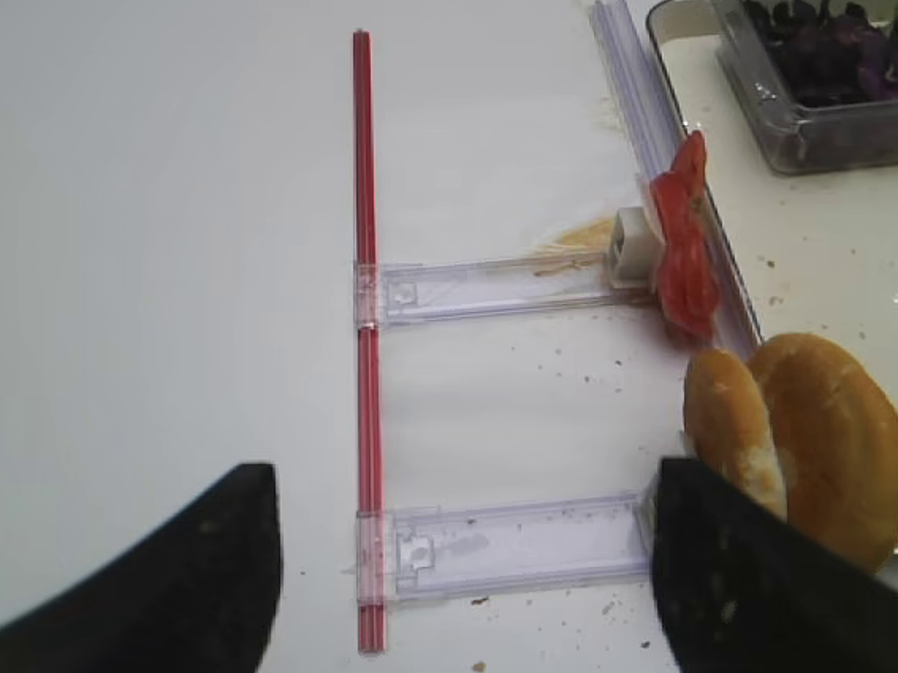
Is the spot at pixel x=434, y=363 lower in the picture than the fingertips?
no
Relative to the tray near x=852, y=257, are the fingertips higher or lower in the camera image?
lower
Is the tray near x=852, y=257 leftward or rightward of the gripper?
right
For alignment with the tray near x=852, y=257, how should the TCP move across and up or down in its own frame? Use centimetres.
right: 21 cm, then down: 4 cm
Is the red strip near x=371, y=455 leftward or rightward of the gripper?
left
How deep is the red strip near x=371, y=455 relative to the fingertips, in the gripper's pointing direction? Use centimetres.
~21 cm
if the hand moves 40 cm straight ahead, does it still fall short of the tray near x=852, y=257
no
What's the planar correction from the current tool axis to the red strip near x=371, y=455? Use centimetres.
left: 4 cm, then down: 11 cm
